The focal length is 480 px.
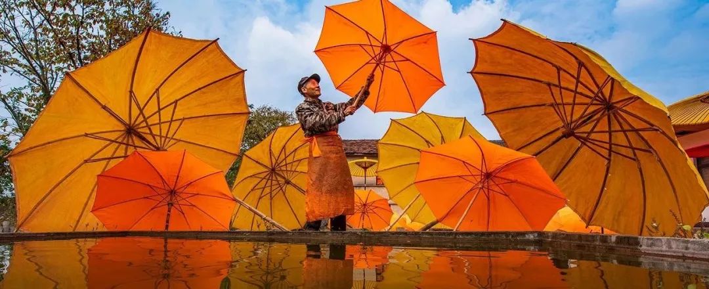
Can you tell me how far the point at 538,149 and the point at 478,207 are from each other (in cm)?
130

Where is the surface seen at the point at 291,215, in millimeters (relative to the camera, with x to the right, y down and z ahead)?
(-1477, 1663, 11406)

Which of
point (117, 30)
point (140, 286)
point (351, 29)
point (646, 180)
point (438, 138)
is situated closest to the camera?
point (140, 286)

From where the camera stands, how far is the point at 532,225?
7.26 m

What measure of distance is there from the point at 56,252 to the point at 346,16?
4584 mm

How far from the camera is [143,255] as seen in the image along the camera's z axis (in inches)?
137

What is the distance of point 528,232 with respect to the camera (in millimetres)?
4676

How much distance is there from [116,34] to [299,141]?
8.38 metres

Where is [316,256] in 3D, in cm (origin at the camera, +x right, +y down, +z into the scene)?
(-27, 79, 344)

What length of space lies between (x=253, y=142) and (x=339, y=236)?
1889cm

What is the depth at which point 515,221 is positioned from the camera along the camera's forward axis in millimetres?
7375

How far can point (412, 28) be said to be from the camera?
6.53m

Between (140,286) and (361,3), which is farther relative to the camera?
(361,3)

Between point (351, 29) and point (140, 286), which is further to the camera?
point (351, 29)

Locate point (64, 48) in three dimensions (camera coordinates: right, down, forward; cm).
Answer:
(-883, -290, 1471)

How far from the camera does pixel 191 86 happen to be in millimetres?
7566

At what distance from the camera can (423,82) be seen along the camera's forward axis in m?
7.11

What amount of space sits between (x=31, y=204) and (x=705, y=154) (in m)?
12.1

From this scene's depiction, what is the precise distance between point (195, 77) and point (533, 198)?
5.41 metres

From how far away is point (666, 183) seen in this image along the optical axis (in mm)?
5543

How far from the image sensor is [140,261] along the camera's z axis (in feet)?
10.1

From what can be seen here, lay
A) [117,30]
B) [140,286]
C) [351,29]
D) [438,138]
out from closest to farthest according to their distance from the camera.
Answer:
[140,286], [351,29], [438,138], [117,30]

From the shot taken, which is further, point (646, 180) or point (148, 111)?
point (148, 111)
